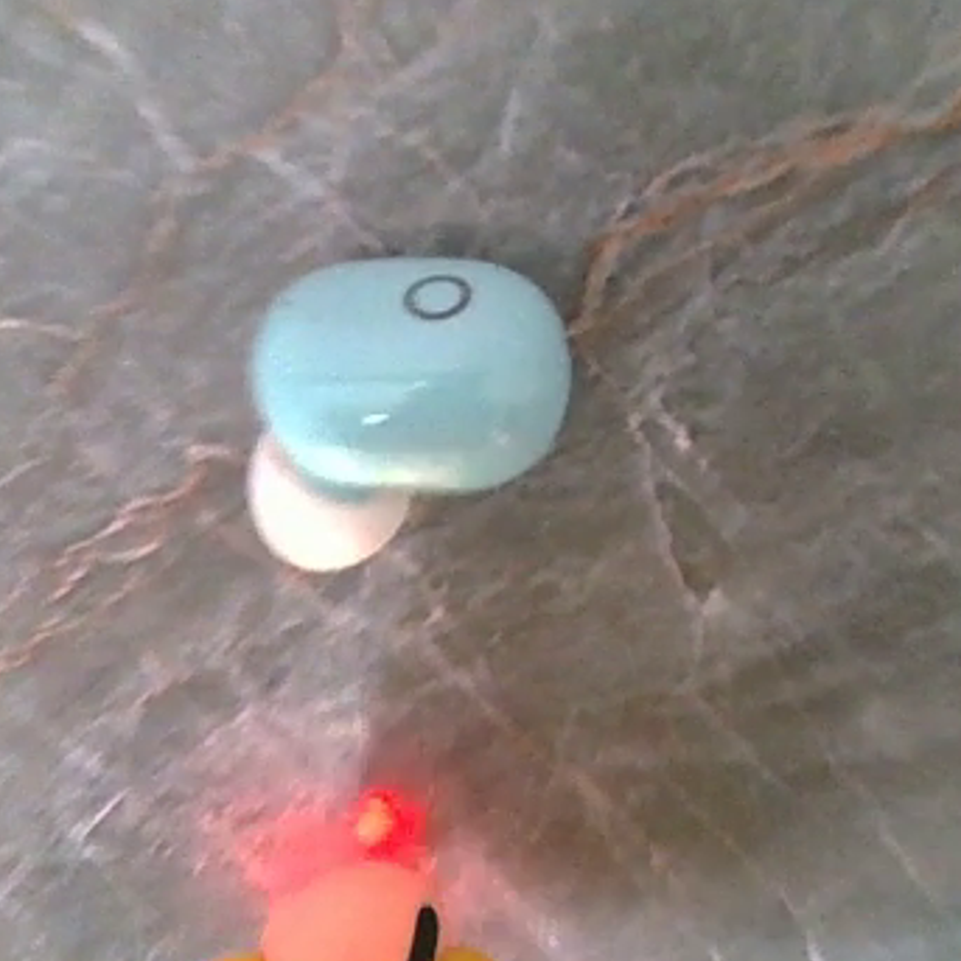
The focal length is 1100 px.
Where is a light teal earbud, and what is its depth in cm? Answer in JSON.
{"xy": [410, 376], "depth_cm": 6.9}
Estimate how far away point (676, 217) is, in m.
0.07
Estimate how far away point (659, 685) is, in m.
0.09
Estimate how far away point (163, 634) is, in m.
0.10
